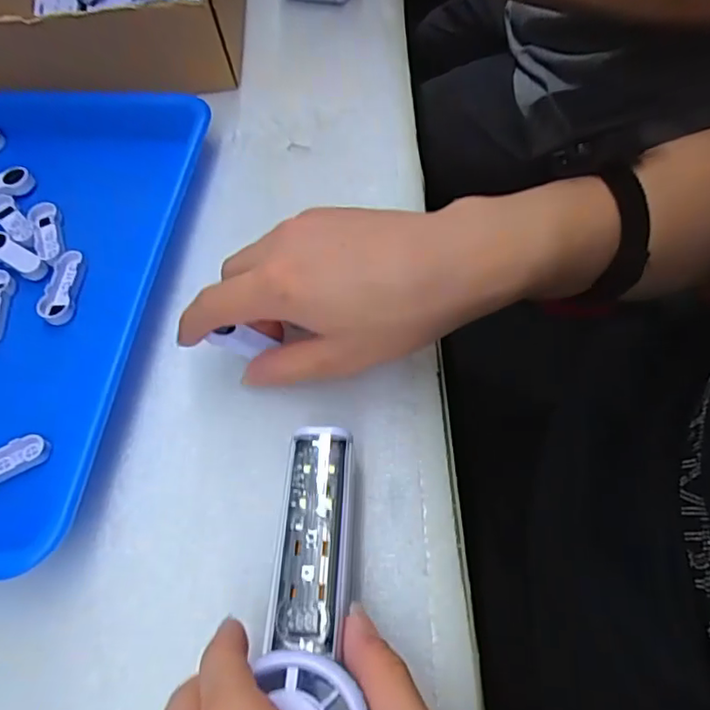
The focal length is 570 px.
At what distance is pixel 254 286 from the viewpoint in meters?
0.27

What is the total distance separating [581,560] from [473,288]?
0.21 m

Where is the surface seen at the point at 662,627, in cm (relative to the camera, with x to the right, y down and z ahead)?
(18.1, 16.0, 31.7)

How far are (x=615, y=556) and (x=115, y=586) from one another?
0.29 metres

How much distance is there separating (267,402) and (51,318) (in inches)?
6.01

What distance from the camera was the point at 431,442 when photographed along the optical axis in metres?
0.29

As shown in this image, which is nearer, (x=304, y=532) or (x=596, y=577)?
(x=304, y=532)

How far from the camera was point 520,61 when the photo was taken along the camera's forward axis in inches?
23.72

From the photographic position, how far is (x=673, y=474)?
35.0 centimetres

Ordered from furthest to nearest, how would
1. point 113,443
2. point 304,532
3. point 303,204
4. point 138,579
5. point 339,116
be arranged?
point 339,116 → point 303,204 → point 113,443 → point 138,579 → point 304,532

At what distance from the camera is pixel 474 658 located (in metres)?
0.25

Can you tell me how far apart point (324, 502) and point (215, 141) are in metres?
0.31

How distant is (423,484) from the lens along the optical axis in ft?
0.93

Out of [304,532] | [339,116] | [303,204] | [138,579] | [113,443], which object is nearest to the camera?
[304,532]

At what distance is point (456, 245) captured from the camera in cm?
26.2

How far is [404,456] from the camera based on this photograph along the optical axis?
0.960ft

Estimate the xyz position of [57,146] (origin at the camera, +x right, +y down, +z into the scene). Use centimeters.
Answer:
(-21.8, -15.3, 43.5)

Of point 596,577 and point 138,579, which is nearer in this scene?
point 138,579

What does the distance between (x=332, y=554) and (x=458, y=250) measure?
14.7 cm

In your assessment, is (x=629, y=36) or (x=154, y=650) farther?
(x=629, y=36)

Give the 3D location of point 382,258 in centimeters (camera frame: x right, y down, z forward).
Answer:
(1.4, -4.4, 26.0)

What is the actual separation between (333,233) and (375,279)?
0.101 feet

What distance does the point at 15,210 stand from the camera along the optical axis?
1.323ft
